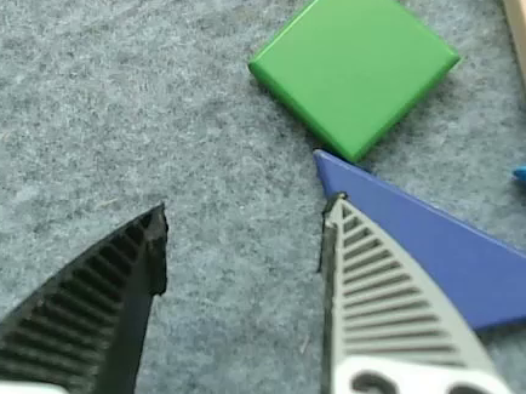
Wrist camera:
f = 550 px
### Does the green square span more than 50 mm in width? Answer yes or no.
No

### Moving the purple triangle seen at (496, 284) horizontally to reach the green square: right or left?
Left

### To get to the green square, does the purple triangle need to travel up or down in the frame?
Up

